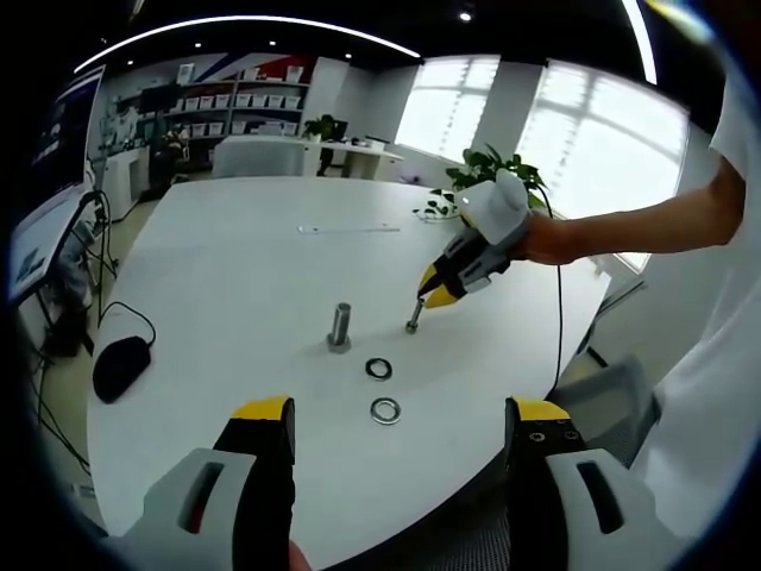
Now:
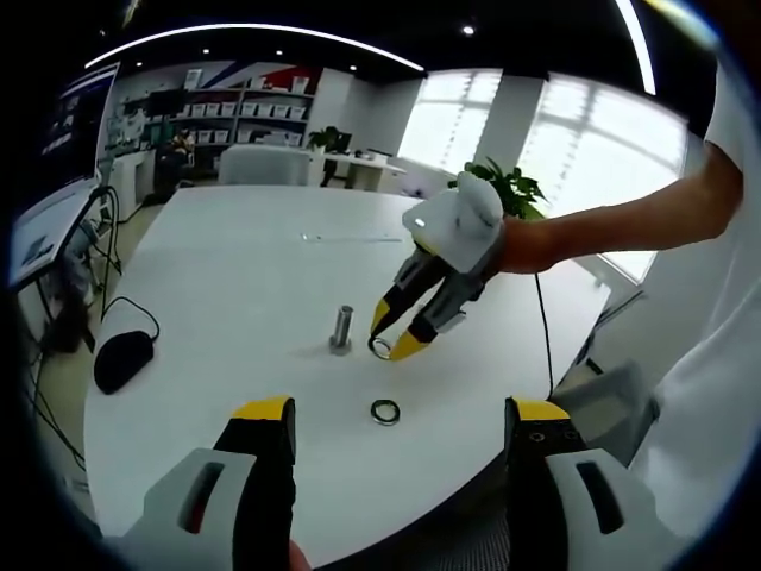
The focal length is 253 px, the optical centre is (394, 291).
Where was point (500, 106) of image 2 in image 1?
[498, 92]
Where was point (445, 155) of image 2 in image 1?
[443, 141]
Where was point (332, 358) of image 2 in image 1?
[331, 356]
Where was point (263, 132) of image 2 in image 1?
[258, 123]
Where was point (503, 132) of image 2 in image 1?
[502, 119]
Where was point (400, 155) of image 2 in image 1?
[397, 142]
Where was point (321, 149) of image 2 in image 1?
[317, 138]
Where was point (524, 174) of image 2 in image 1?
[524, 161]
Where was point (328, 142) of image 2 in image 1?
[324, 130]
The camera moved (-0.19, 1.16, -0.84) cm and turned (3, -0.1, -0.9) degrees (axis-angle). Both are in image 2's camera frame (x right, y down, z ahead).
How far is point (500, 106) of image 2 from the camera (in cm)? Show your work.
Match in image 1: (498, 92)
Lens distortion: too large to triangulate
Depth: about 235.1 cm
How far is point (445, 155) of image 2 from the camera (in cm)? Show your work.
Match in image 1: (443, 141)
Lens distortion: too large to triangulate
Depth: about 325.8 cm
